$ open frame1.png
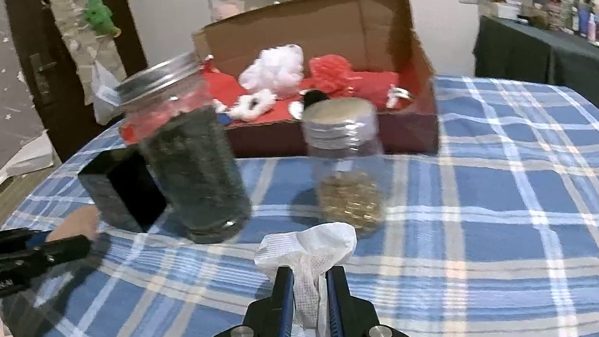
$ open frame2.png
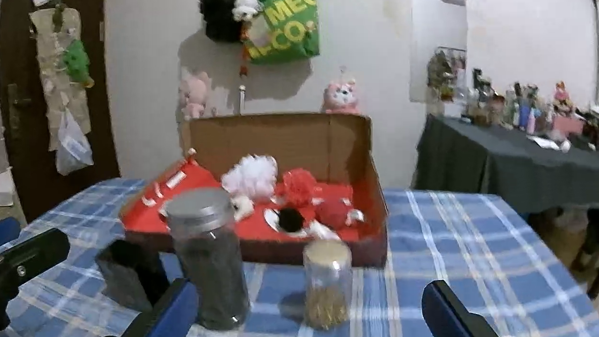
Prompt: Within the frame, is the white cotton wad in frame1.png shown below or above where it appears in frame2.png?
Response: above

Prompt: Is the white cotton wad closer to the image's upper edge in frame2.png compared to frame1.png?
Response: no

